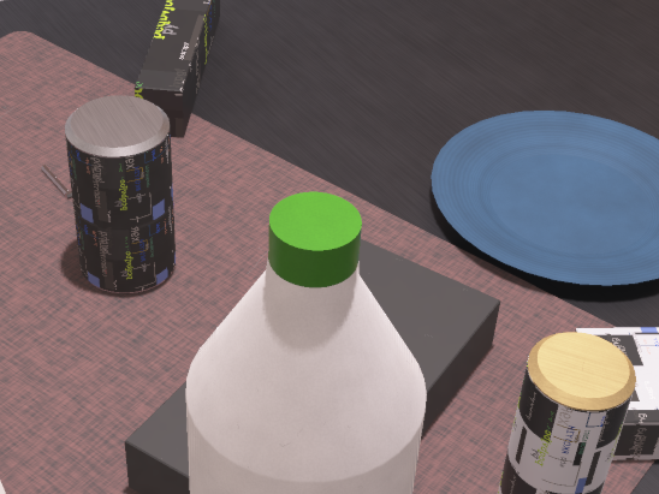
Operator: which one closer to camera, the box at column 180, row 47 or the bottle at column 304, row 397? Reply in plain English.
Robot: Measured from the camera, the closer of the box at column 180, row 47 and the bottle at column 304, row 397 is the bottle.
Operator: What's the depth to the can at column 122, row 192? (Unit: cm) Reply in plain English.
Robot: The can at column 122, row 192 has a depth from the camera of 74.8 centimetres.
Operator: Tell me if the point at column 342, row 328 is farther away than the point at column 203, row 58. (Y/N)
Robot: N.
Operator: State how much farther from the camera the point at column 186, row 43 is than the point at column 570, row 352. (Unit: cm) Reply in plain English.
Robot: The distance from the camera to the point at column 186, row 43 exceeds that to the point at column 570, row 352 by 37.5 centimetres.
Operator: Work out how far the point at column 517, row 448 is from the camera's viewpoint. (Unit: cm) Reply in plain English.
Robot: The distance from the camera to the point at column 517, row 448 is 62.0 centimetres.
Operator: distance from camera to the point at column 470, row 200? (Unit: cm) Reply in plain English.
Robot: The picture puts the point at column 470, row 200 at a depth of 89.0 centimetres.
Operator: What depth does the camera see the point at column 421, row 486 at? (Unit: cm) Reply in plain English.
Robot: The point at column 421, row 486 has a depth from the camera of 69.8 centimetres.
